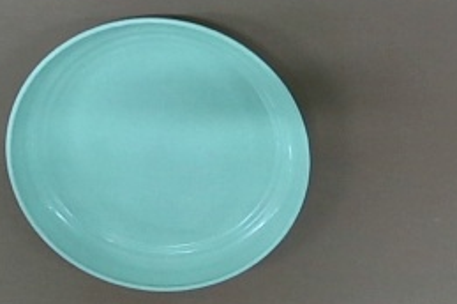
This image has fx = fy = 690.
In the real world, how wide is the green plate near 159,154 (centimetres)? For the green plate near 159,154, the width is 19.7 cm.
